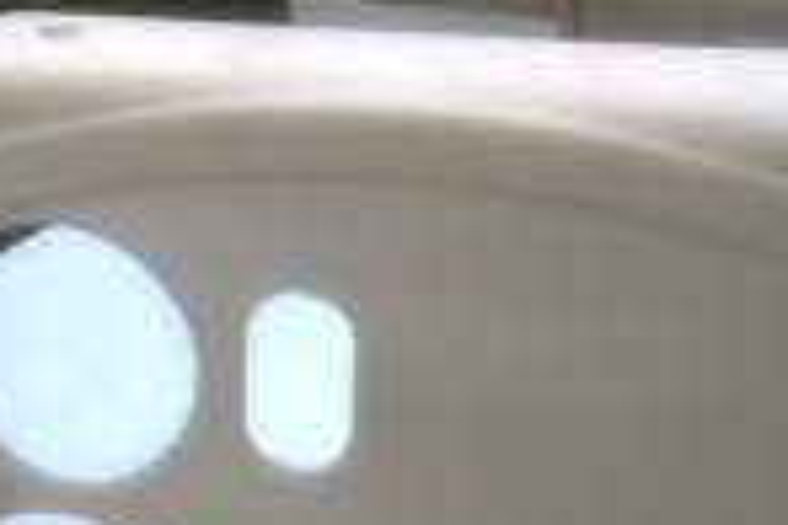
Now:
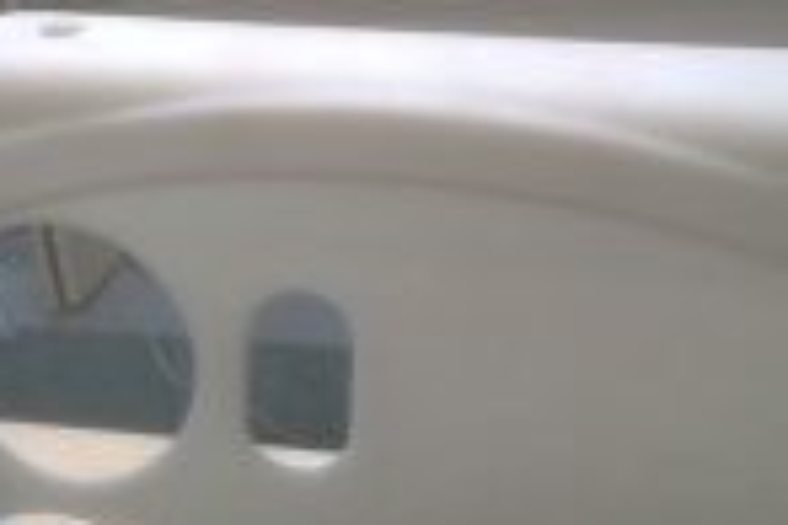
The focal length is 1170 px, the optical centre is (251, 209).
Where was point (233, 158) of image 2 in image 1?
moved
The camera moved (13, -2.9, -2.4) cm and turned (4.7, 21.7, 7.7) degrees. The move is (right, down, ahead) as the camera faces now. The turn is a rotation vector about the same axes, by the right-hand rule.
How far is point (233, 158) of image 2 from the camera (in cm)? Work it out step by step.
Same point in image 1: it moved, so can't triangulate
Depth by eye ~ 7.0 cm
